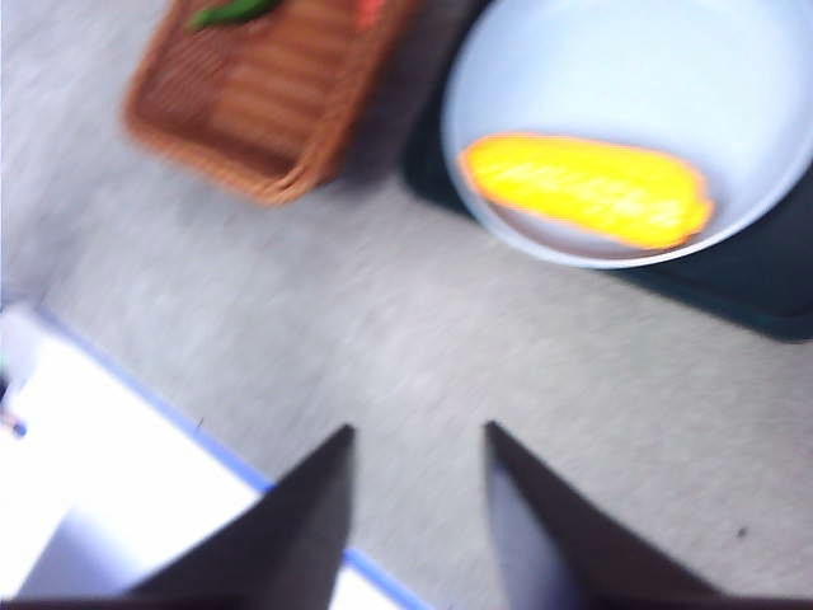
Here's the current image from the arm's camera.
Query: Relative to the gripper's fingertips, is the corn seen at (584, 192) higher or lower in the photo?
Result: higher
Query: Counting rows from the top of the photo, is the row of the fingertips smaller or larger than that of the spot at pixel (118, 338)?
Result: larger
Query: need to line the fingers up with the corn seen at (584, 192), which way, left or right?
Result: right
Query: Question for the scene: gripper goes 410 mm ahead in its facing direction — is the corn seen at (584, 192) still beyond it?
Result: nope
